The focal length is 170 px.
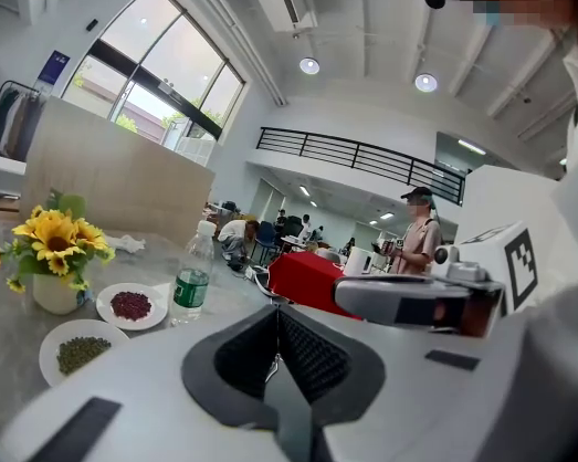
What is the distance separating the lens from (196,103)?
2885 millimetres

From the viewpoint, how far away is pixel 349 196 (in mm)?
4825

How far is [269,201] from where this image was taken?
606.7cm

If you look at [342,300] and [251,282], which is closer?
[342,300]

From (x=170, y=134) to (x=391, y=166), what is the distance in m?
5.337

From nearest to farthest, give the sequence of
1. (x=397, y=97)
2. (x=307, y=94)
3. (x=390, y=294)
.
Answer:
(x=390, y=294) → (x=397, y=97) → (x=307, y=94)

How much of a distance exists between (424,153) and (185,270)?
540.0cm

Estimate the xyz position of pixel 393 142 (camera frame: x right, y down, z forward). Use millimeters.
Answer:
(2830, -2312, 3735)

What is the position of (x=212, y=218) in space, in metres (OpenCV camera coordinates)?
(-1.734, -0.279, 3.567)

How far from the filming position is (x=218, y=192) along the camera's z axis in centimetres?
421.6

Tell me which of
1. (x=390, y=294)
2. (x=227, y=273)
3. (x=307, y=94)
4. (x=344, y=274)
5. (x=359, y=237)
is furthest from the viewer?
(x=359, y=237)

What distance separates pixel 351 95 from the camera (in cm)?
399.9

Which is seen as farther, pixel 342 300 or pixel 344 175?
pixel 344 175

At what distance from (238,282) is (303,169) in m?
3.513

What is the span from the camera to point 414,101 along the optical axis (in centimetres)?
340.2

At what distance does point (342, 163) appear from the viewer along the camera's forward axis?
4.201 metres

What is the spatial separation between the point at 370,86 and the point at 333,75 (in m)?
1.251

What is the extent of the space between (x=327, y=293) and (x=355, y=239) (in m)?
5.222

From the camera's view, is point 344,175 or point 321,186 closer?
point 344,175

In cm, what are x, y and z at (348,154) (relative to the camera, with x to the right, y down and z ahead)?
(162.6, -204.0, 412.1)

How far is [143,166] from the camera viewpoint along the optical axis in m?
0.579

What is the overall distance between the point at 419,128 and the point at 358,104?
1850 millimetres

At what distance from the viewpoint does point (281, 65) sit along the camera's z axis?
3896 millimetres
